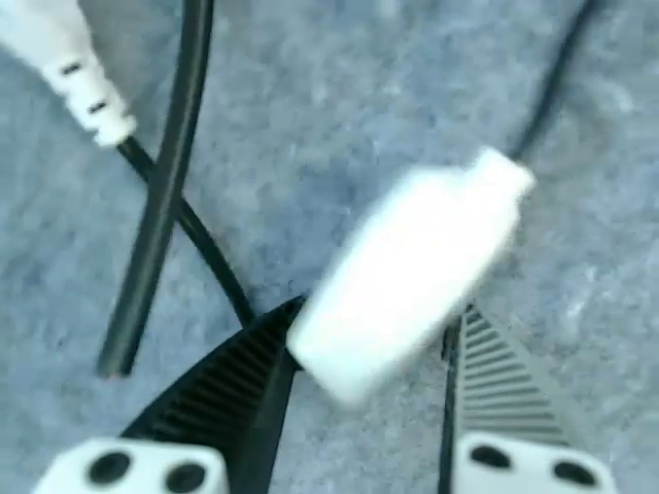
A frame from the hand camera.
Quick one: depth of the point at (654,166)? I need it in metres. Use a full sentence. The point at (654,166) is at a depth of 0.104 metres.
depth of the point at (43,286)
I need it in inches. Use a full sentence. The camera sees the point at (43,286) at a depth of 4.8 inches.
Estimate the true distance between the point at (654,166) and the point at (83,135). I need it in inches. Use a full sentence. The actual distance between the point at (654,166) and the point at (83,135) is close to 5.0 inches.
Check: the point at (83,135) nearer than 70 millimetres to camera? No
